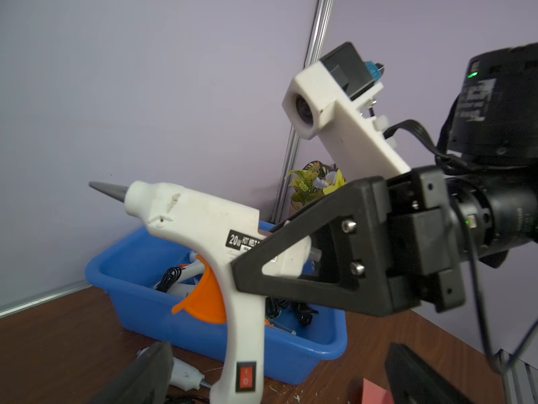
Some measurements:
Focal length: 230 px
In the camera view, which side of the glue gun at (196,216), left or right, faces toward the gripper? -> right
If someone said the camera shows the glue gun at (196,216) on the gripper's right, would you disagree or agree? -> disagree
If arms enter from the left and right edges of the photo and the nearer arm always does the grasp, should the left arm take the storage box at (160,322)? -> yes
